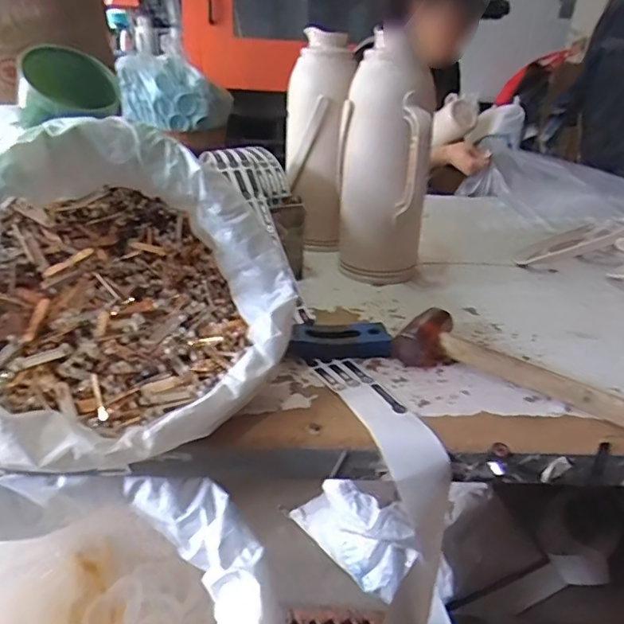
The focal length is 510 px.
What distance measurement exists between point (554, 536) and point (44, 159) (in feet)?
4.069

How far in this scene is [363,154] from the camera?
0.786 meters

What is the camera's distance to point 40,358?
0.483 m

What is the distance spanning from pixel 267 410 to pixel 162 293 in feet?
0.611

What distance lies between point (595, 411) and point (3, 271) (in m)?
0.649

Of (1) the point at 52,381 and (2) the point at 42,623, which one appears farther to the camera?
(2) the point at 42,623

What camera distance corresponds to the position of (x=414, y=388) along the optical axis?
0.576 m

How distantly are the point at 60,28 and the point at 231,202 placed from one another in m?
1.557

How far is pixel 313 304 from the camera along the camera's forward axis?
0.812 m

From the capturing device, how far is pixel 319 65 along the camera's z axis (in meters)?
0.860

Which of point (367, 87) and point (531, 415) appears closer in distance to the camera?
point (531, 415)

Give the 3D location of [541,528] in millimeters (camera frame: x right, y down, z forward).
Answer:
(520, 489, 1164)

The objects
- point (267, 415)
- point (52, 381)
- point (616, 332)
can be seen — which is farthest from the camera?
point (616, 332)

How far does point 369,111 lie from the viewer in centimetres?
74.4

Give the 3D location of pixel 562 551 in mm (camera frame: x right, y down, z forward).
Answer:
(570, 547, 1172)

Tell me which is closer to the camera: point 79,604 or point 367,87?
point 79,604

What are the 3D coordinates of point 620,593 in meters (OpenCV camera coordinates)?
(0.661, 0.603, 1.104)

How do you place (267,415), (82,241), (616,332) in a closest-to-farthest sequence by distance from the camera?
(267,415), (82,241), (616,332)

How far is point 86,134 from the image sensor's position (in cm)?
49.9

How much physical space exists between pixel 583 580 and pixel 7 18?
218.3 cm

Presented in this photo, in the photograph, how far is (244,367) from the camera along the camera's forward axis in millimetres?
497

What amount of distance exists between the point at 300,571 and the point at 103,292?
963 millimetres

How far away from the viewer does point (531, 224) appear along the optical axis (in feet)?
3.917
